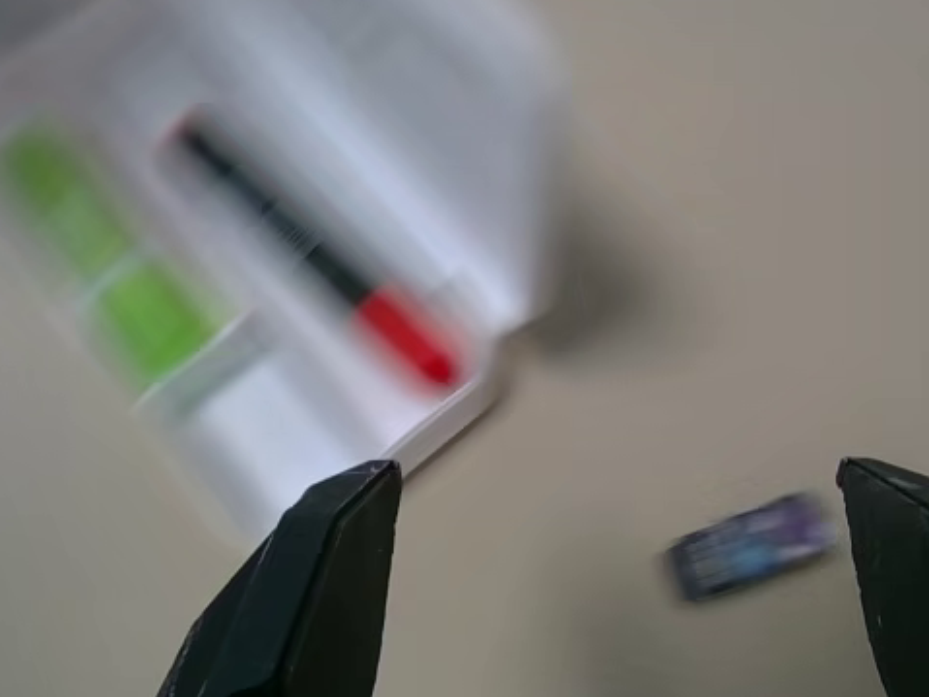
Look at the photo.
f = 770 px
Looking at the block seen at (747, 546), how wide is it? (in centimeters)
Around 1.8 centimeters across.
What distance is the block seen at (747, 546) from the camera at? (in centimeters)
It's roughly 18.8 centimeters from the lens.
